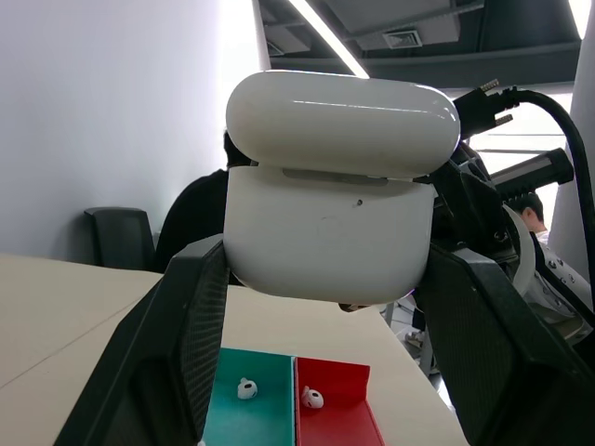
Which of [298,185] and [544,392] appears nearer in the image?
[544,392]

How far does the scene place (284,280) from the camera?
89 millimetres

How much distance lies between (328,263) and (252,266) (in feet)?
0.060

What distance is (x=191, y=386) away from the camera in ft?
0.217

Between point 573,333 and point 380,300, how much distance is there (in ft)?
0.610

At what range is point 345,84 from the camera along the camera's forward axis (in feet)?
0.246

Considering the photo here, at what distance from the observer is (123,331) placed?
0.064 meters

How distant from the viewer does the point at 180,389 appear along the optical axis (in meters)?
0.063

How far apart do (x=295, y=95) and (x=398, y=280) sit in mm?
48

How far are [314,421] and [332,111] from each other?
0.338 meters

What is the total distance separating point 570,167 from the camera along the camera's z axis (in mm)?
155

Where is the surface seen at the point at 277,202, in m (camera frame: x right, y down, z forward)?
(-0.004, -0.005, 0.088)

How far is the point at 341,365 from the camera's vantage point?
0.377 meters

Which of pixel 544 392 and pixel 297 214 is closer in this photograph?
pixel 544 392

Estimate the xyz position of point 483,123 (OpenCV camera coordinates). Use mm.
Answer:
(77, -42, 149)

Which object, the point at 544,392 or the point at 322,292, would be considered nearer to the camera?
the point at 544,392

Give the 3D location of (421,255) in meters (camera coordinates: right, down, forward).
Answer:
(0.030, 0.008, 0.088)

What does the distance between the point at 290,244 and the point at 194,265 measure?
2.3 cm

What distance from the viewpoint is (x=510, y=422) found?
2.56 inches

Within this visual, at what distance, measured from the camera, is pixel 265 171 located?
8.8 cm

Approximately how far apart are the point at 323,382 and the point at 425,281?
0.321 metres
